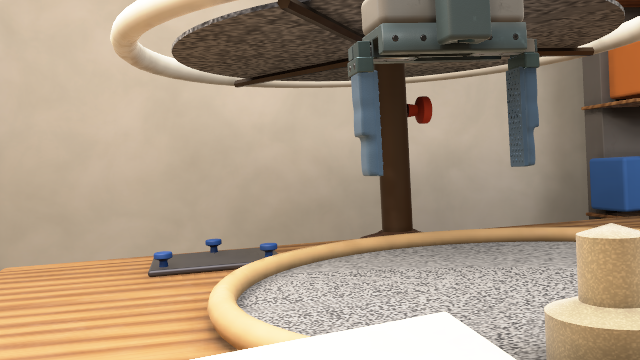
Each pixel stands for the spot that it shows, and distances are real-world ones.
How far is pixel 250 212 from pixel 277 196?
0.137 metres

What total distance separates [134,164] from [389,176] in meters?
1.403

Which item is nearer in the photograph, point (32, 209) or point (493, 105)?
point (32, 209)

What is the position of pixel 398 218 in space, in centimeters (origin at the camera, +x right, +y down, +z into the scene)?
(19.0, 9.3, 144.8)

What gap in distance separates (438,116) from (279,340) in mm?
2311

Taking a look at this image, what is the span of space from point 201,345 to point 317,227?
76.83 inches

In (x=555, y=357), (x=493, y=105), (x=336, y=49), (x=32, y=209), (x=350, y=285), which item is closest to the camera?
(x=555, y=357)

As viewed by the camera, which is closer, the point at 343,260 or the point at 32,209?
the point at 343,260

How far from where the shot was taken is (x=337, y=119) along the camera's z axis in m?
2.675

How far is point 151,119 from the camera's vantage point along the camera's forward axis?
2.501 metres

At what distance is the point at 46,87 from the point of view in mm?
2411

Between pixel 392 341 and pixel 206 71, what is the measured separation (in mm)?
1264

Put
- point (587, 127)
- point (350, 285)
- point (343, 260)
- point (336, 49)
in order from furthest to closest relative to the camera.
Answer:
point (587, 127), point (336, 49), point (343, 260), point (350, 285)

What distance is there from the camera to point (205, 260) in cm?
129.3

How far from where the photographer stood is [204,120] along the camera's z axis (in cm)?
254.8

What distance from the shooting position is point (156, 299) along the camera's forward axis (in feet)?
3.242

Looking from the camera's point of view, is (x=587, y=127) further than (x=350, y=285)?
Yes

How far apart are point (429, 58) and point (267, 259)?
698 mm

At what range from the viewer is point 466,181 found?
2814mm

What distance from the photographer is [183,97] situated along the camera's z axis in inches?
99.52

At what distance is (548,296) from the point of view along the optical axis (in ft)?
2.673

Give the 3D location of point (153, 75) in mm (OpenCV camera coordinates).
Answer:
(-696, -437, 2500)

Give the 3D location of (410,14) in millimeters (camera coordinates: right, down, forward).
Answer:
(63, -114, 414)
